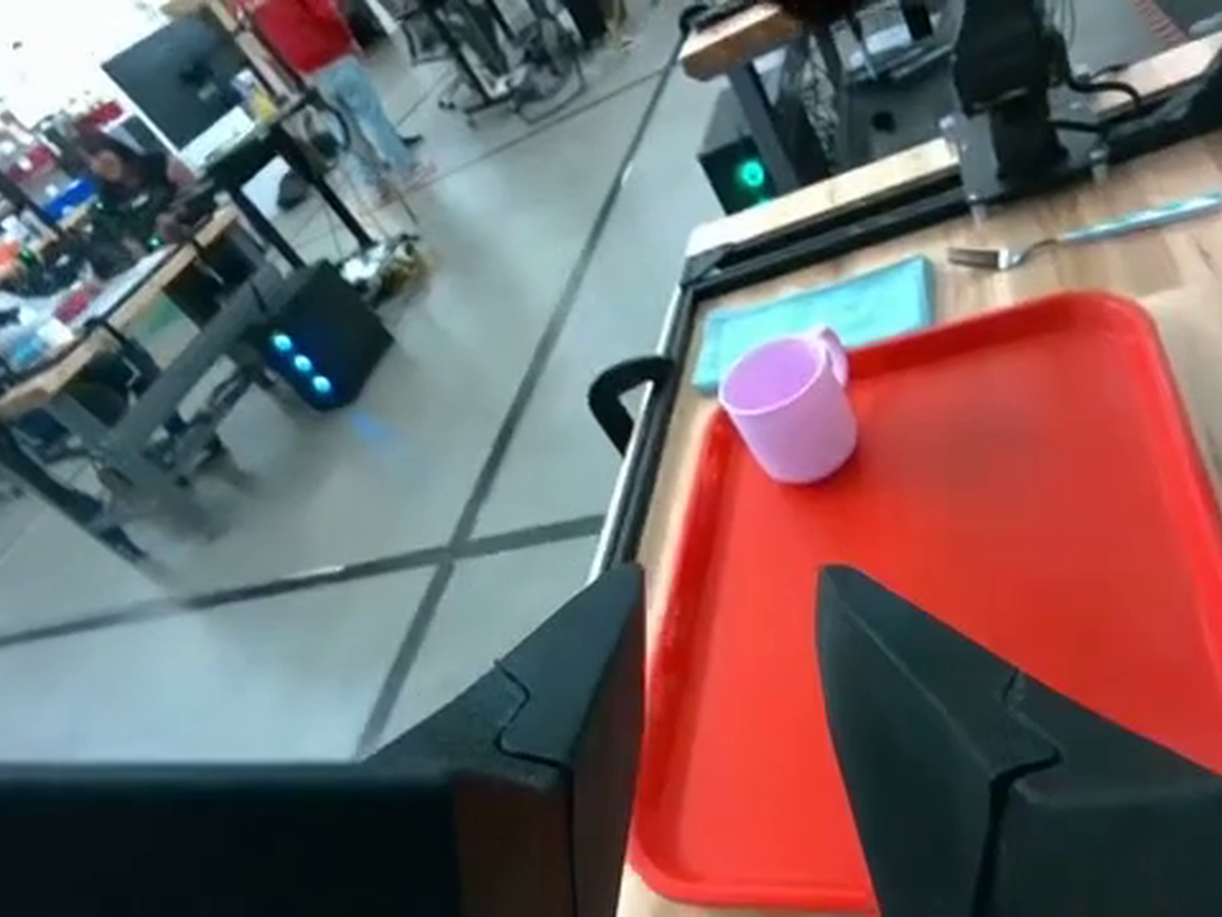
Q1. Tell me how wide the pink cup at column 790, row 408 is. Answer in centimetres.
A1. Roughly 8.8 centimetres.

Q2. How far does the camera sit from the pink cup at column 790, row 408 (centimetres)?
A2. Roughly 59.3 centimetres.

